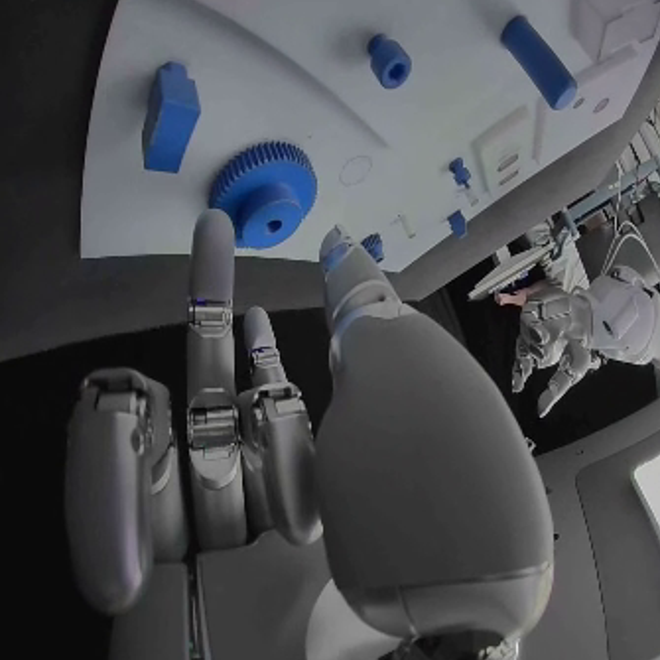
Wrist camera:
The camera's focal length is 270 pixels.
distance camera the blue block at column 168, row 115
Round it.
About 0.06 metres.
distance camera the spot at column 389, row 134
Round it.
About 0.14 metres.
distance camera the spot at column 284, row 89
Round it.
About 0.10 metres.
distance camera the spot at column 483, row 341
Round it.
About 2.57 metres.
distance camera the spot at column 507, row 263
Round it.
About 1.35 metres.
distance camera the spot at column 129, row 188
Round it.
About 0.10 metres.
